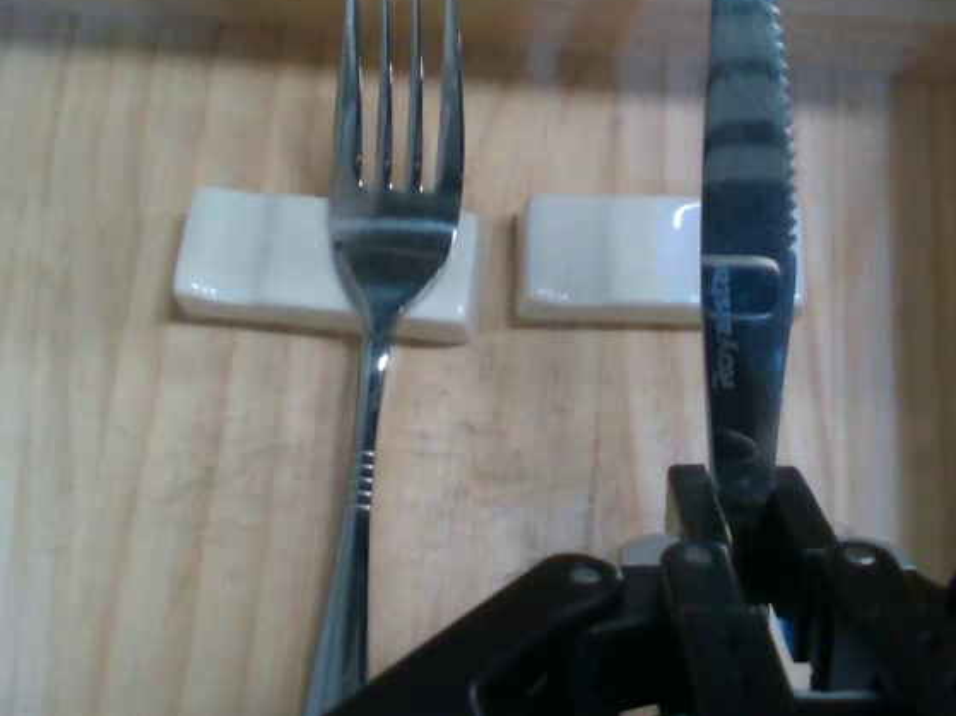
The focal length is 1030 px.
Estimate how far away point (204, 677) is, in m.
0.254
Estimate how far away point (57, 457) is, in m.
0.267
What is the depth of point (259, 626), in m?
0.258
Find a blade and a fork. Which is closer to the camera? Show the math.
Blade: pixel (746, 270), depth ≈ 16.9 cm
Fork: pixel (394, 233), depth ≈ 26.5 cm
Comparison: 16.9 < 26.5
Closer: blade
